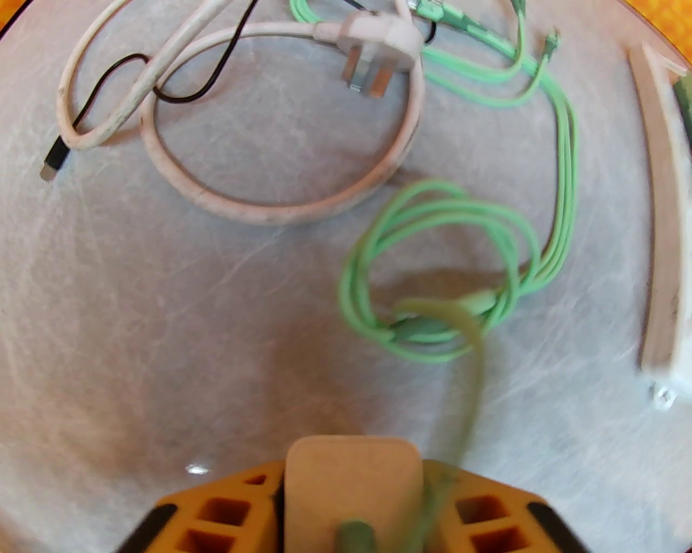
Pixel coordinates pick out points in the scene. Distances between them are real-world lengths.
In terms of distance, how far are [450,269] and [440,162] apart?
0.156 feet

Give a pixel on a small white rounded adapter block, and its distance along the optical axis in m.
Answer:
[352,476], 0.067 m

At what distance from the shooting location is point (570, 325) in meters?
0.145

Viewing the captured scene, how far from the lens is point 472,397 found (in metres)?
0.135

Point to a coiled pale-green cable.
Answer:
(444, 270)

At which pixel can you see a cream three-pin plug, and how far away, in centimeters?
[379,44], 11.8 centimeters

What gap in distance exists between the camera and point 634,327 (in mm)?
152

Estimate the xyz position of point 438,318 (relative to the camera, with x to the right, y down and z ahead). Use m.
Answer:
(0.035, 0.011, 0.129)

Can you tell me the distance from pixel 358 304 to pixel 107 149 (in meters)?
0.133

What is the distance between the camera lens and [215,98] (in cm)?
13.8

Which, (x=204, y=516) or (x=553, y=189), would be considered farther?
(x=553, y=189)

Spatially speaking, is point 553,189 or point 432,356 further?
point 553,189

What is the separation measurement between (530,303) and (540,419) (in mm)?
54

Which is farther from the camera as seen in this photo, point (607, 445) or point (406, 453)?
point (607, 445)

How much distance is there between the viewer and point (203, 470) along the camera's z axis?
0.120 meters

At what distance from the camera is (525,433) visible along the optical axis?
5.37 inches

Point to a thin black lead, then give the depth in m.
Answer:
(52, 162), 0.120 m

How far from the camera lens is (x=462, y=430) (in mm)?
133

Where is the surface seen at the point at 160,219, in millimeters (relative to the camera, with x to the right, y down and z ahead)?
(-73, -28, 129)

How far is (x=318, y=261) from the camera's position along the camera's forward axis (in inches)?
5.31

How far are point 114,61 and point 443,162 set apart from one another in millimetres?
184
